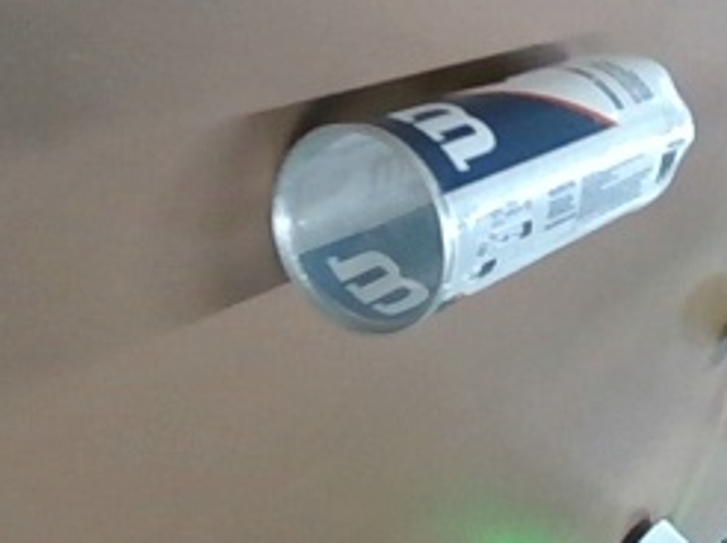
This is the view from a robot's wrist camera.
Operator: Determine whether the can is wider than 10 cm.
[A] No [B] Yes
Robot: [A]
